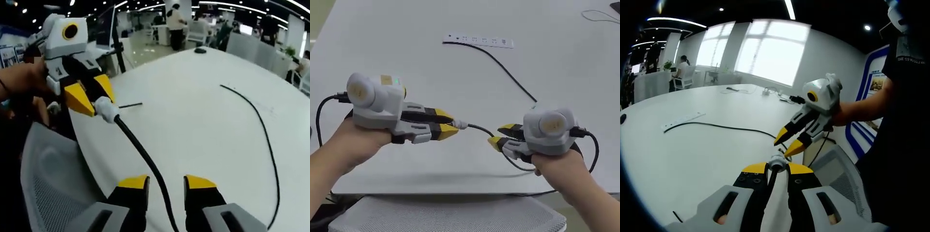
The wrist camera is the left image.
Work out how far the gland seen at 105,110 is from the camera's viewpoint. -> 4.7 inches
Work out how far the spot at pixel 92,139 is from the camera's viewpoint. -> 13.2 inches
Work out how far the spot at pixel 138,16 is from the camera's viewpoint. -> 172.8 inches
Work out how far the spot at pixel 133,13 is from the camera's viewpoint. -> 166.2 inches
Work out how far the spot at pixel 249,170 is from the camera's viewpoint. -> 8.4 inches
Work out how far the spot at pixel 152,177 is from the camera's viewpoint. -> 9.7 inches
